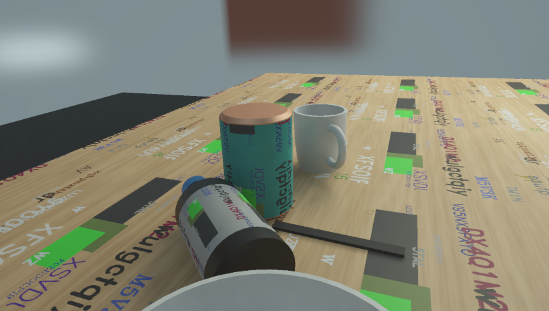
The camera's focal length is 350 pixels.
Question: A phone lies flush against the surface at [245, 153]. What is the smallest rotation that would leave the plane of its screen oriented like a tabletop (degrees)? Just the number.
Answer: 90

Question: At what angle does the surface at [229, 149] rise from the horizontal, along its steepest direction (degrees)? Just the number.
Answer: 90

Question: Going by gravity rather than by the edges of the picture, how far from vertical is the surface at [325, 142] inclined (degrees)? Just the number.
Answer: 3

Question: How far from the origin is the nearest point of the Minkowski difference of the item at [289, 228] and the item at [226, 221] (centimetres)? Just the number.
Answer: 3.2

